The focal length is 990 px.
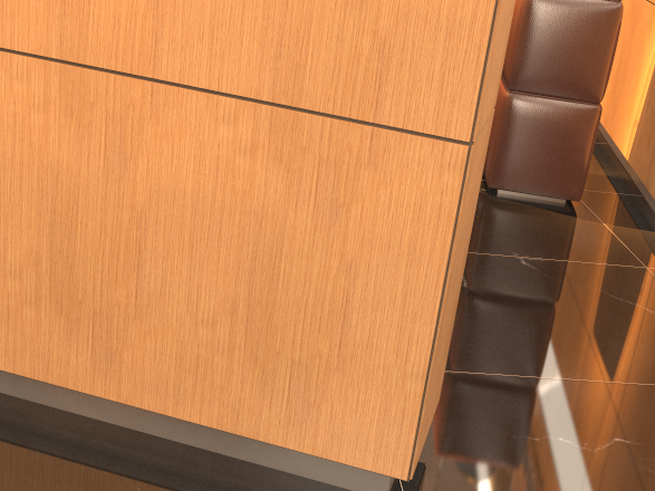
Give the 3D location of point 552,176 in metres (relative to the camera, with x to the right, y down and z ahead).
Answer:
(1.08, -0.33, 4.72)

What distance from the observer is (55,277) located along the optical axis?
7.98 ft

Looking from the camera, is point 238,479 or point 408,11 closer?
point 408,11

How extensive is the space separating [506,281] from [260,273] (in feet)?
5.77

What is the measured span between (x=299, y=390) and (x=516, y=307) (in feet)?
4.82

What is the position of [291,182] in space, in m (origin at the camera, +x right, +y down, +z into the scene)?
(-0.08, -0.14, 2.18)

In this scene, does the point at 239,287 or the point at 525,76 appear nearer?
the point at 239,287

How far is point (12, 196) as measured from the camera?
239 centimetres

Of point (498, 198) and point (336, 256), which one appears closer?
point (336, 256)

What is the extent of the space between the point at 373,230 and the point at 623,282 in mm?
2114

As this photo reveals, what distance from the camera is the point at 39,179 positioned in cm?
235

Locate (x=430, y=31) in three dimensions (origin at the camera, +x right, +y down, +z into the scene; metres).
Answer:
(0.21, -0.43, 1.99)

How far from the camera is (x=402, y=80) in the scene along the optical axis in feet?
6.68

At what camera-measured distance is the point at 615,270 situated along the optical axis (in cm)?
408

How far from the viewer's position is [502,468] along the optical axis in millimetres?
2641

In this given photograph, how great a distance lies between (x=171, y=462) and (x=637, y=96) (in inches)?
148

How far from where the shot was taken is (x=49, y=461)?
2423 mm

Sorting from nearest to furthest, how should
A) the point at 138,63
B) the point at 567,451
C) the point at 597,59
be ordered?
the point at 138,63, the point at 567,451, the point at 597,59

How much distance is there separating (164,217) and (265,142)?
32 centimetres

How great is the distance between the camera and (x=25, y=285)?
97.0 inches

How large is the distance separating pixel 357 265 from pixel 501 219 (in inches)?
94.7

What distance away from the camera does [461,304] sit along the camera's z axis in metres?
3.57

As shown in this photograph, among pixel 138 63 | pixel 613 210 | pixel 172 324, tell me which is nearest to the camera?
pixel 138 63
